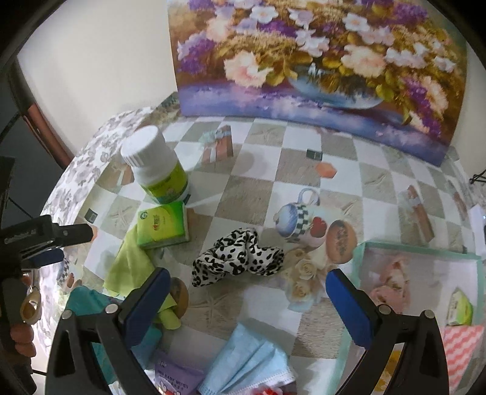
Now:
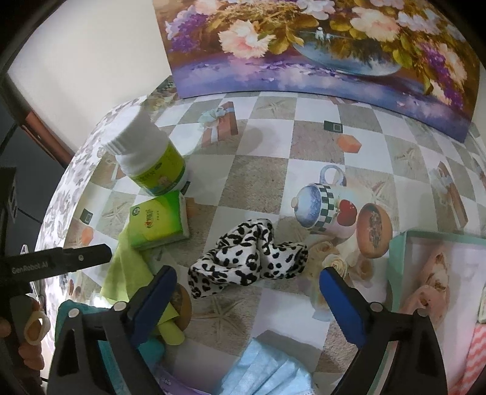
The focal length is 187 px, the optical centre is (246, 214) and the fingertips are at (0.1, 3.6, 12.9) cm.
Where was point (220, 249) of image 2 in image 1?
[218, 248]
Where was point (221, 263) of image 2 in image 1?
[219, 257]
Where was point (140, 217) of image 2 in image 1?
[148, 220]
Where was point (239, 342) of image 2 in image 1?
[227, 327]
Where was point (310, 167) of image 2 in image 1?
[291, 189]
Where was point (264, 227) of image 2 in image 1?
[251, 233]
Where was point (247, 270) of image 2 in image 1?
[238, 262]
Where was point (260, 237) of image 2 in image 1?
[248, 240]
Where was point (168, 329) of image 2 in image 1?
[167, 316]
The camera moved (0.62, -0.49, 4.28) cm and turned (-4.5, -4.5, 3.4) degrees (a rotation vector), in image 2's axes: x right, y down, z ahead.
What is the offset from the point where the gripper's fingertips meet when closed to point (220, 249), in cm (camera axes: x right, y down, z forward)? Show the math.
In image 1: (218, 248)
Lens distortion: small
Without the rotation = (218, 248) rotated by (4.5, 4.5, -3.4) degrees = (235, 234)
Disparity in x = 235 - 220 = 15 px
Pixels from centre = 235 - 246 = -11 px
Depth = (focal length × move right - pixels from centre × move ahead) / disparity = (187 × 0.62 - (-11) × 4.28) / 15 = (115.94 - (-47.08)) / 15 = 163.02 / 15 = 10.9 cm
Right of the camera = (x - centre x) × depth / focal length = (220 - 246) × 10.9 / 187 = -1.5 cm
Down from the camera = (y - centre y) × depth / focal length = (249 - 214) × 10.9 / 187 = 2.0 cm
Offset = (right, down, depth) - fingertips = (-1.5, 2.0, 10.9) - (0.1, 3.6, 12.9) = (-1.6, -1.6, -2.0) cm
Would the fingertips close on that exact spot? no
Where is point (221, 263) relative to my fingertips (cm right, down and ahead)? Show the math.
In image 1: (219, 257)
Lens distortion: small
Without the rotation = (219, 257) rotated by (4.5, 4.5, -3.4) degrees = (236, 243)
Disparity in y = 243 - 263 = -20 px
Pixels from centre = 243 - 214 = 29 px
Depth = (focal length × move down - pixels from centre × move ahead) / disparity = (187 × (-0.49) - 29 × 4.28) / (-20) = (-91.63 - 124.12) / (-20) = -215.75 / (-20) = 10.8 cm
Right of the camera = (x - centre x) × depth / focal length = (221 - 246) × 10.8 / 187 = -1.4 cm
Down from the camera = (y - centre y) × depth / focal length = (263 - 214) × 10.8 / 187 = 2.8 cm
Offset = (right, down, depth) - fingertips = (-1.4, 2.8, 10.8) - (0.1, 3.6, 12.9) = (-1.5, -0.8, -2.1) cm
Would the fingertips close on that exact spot? maybe
